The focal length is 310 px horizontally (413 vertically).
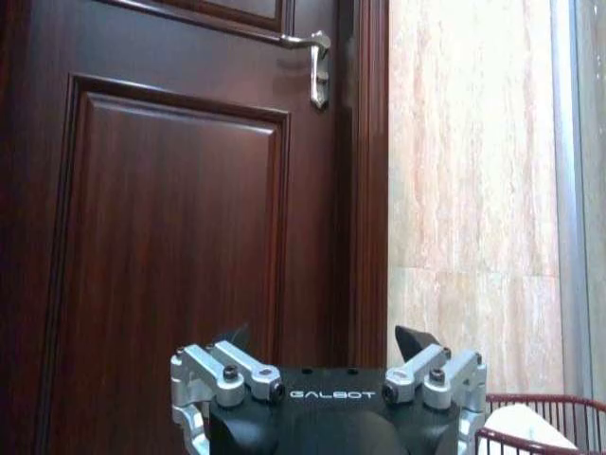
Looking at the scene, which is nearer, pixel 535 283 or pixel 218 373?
pixel 218 373

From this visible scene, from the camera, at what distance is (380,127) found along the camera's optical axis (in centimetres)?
64.0

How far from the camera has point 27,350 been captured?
55.3cm

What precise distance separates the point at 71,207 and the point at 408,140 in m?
0.694

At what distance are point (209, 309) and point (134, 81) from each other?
38.7cm

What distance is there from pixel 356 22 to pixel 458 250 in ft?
1.451

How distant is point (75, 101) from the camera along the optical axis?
0.600 meters

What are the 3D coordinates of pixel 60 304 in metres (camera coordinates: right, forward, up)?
(-0.471, 0.572, -0.102)

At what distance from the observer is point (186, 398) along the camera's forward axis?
0.155 metres

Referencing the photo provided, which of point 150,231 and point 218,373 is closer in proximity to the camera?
point 218,373

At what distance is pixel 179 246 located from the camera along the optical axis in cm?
63.5

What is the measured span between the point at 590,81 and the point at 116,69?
1.085 meters

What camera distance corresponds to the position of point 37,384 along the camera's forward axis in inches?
21.82

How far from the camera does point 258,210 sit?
681 mm

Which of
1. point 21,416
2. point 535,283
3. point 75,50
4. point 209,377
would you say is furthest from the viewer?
point 535,283

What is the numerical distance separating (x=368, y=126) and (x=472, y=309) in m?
0.375

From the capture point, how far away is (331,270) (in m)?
0.703

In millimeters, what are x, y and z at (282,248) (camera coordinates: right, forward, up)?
(-60, 688, -28)

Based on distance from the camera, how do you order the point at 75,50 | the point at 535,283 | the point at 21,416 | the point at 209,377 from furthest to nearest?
the point at 535,283 → the point at 75,50 → the point at 21,416 → the point at 209,377

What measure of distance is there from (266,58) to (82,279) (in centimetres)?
51.6

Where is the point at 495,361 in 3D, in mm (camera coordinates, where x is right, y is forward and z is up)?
(410, 676, -214)

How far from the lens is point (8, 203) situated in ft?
1.836
